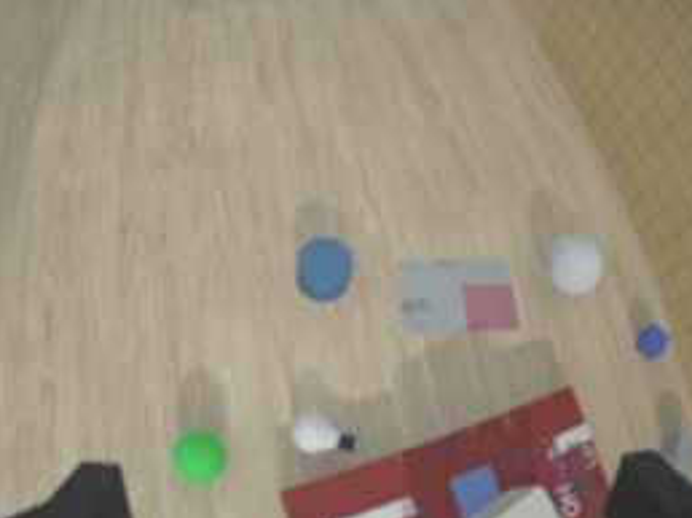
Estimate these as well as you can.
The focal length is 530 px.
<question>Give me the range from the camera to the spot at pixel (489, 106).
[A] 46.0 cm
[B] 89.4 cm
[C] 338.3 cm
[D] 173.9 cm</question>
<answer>A</answer>
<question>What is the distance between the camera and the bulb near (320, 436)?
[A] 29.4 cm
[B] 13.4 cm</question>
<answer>A</answer>
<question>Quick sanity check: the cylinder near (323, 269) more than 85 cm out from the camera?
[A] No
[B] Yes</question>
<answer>A</answer>
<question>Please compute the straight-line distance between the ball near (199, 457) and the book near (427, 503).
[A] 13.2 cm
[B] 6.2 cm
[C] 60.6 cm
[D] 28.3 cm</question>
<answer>A</answer>
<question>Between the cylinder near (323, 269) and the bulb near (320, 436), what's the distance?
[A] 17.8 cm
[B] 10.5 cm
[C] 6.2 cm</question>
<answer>B</answer>
